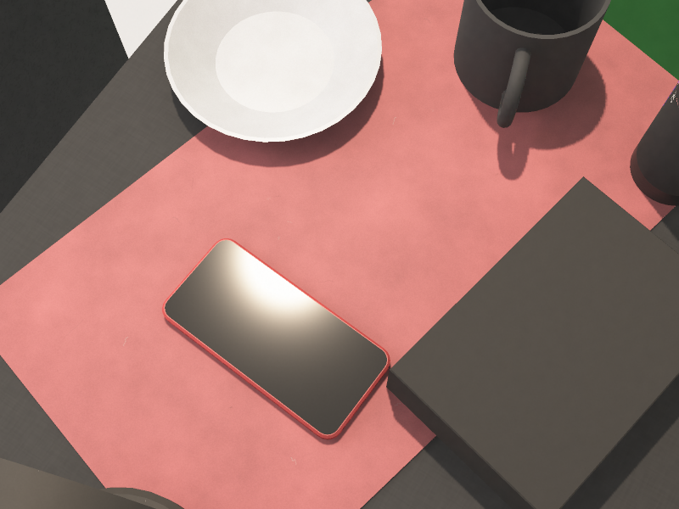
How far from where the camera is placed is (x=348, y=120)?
23.98 inches

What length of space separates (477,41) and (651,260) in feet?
0.590

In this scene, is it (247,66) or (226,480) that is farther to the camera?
(247,66)

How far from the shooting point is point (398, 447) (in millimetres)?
525

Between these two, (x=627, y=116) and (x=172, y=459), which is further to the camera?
(x=627, y=116)

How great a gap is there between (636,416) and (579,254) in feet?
0.329

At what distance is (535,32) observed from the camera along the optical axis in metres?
0.630

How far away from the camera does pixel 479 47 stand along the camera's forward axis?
1.860 feet

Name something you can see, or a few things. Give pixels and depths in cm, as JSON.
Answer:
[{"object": "phone", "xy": [277, 338], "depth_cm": 54.2}, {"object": "mug", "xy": [522, 52], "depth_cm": 53.8}]

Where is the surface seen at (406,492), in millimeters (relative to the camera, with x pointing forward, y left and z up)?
(517, -40, -143)

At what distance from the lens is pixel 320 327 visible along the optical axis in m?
0.545

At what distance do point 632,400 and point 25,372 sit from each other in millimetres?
370

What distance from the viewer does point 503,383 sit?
0.492 meters

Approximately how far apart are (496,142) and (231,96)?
19.0 centimetres

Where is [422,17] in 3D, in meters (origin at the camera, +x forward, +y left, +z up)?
(0.641, -0.062, 0.177)

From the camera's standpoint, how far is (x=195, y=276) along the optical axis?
558 millimetres

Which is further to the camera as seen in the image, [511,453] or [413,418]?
[413,418]

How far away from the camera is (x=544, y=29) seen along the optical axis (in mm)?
631
